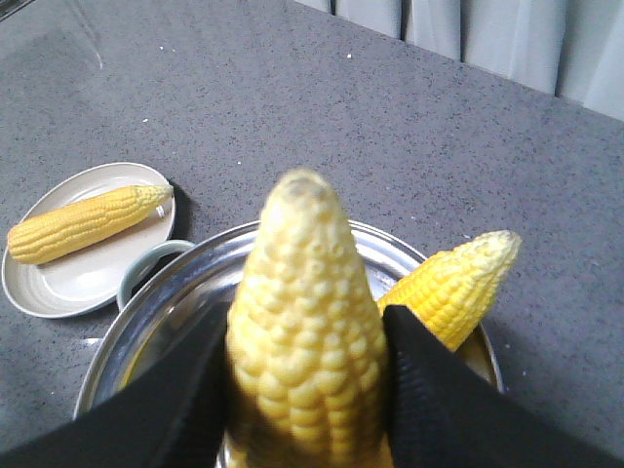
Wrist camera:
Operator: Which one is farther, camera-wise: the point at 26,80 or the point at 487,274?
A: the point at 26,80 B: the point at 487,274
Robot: A
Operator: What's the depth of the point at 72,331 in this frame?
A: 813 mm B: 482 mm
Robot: B
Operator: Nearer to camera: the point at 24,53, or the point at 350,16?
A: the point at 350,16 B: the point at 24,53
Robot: A
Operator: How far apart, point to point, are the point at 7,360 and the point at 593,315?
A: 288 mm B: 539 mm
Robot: B
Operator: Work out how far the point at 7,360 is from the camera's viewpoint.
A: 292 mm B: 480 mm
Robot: B
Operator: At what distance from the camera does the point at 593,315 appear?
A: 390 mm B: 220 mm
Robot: A
